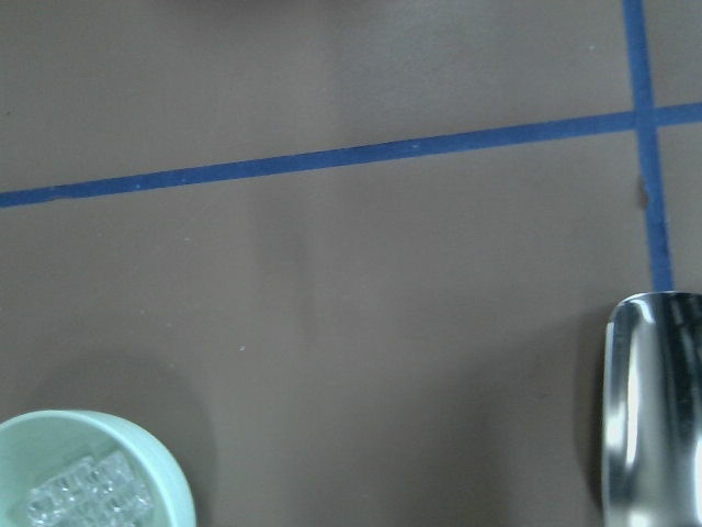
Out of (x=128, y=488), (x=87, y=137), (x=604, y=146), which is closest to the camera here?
(x=604, y=146)

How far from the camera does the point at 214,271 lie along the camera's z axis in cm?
29.8

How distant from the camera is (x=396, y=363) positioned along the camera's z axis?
0.907ft

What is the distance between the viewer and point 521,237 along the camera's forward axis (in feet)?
0.882

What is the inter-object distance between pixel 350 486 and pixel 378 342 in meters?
0.080

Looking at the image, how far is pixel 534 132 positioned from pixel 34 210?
30.8cm

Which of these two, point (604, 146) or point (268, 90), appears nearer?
point (604, 146)

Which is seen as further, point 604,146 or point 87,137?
point 87,137

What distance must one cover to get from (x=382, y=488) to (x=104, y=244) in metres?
0.218

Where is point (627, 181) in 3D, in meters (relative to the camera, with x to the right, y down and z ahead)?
(0.142, -0.041, 0.262)

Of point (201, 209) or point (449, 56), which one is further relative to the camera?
point (201, 209)

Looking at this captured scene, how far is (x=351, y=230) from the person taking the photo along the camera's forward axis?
0.936 ft

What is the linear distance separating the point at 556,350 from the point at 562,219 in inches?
2.70

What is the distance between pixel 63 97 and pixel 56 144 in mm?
31

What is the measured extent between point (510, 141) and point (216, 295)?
0.613 ft

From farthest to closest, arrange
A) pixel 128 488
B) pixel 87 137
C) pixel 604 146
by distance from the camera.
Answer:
pixel 87 137
pixel 128 488
pixel 604 146

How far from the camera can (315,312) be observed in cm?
28.6

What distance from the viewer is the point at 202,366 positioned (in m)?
0.296

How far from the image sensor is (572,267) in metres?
0.264

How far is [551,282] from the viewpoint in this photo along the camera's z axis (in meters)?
0.265

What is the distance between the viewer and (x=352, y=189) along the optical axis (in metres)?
0.287

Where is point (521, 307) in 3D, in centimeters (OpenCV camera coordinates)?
(8.9, 2.4, 26.7)

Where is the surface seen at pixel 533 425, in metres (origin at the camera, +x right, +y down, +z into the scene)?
(0.094, 0.084, 0.262)
